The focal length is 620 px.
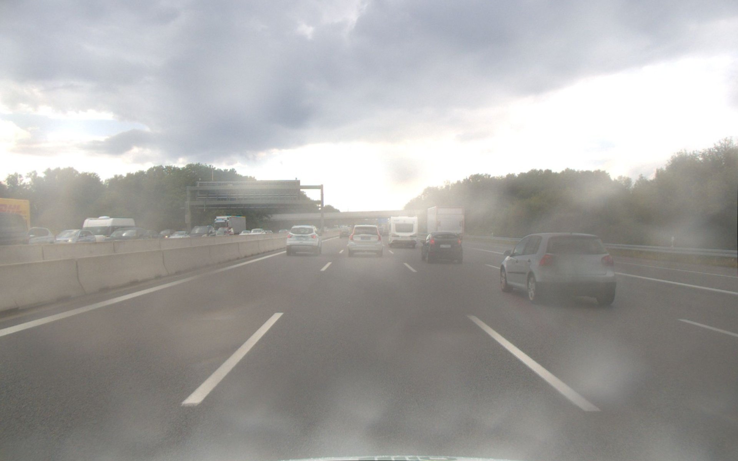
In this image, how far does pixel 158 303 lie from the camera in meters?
12.5

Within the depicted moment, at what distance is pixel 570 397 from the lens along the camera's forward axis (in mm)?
5740

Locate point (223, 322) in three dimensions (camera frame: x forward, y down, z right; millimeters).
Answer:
(10057, 1477, -2457)

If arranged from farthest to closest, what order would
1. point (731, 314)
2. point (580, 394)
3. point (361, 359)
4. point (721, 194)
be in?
1. point (721, 194)
2. point (731, 314)
3. point (361, 359)
4. point (580, 394)

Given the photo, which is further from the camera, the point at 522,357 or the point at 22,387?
the point at 522,357

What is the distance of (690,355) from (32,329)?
9.26 meters

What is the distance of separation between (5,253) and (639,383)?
1857 cm

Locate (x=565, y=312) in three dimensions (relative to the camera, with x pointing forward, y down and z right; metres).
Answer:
(11.70, 1.55, 3.59)

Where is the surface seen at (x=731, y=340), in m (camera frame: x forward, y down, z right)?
(8.82, 1.55, 5.06)

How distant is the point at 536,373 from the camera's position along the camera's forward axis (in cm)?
677

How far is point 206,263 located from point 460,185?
108ft

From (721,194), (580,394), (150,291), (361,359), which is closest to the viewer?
(580,394)

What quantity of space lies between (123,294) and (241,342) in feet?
22.9

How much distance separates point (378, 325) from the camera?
32.9 feet

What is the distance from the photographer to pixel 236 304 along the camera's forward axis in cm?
1270

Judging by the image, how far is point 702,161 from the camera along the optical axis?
5023 centimetres

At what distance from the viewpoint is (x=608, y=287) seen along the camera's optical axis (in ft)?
38.3

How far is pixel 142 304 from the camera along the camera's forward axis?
12434 millimetres

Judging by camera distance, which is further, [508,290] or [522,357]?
[508,290]

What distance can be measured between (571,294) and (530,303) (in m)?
1.67

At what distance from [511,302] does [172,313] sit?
22.7ft

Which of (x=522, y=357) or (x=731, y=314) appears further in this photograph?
(x=731, y=314)

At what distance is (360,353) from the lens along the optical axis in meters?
7.69
